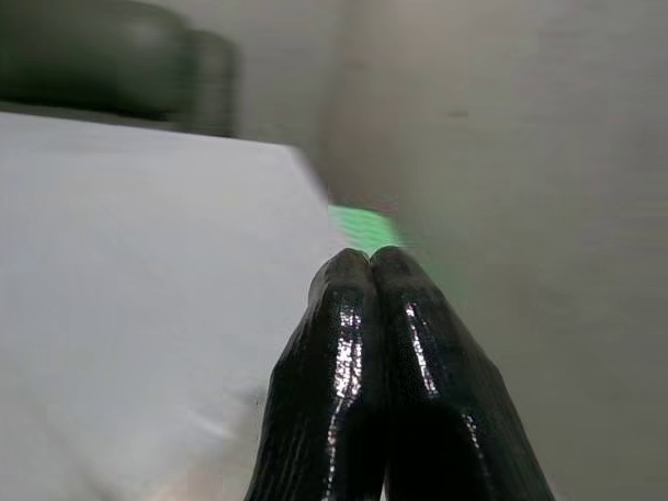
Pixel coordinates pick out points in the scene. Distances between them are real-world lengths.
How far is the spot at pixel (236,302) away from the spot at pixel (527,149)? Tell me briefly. Approximately 0.652 metres.
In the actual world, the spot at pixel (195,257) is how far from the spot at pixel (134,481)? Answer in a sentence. I get 0.213 metres.
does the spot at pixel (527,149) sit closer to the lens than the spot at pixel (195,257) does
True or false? false
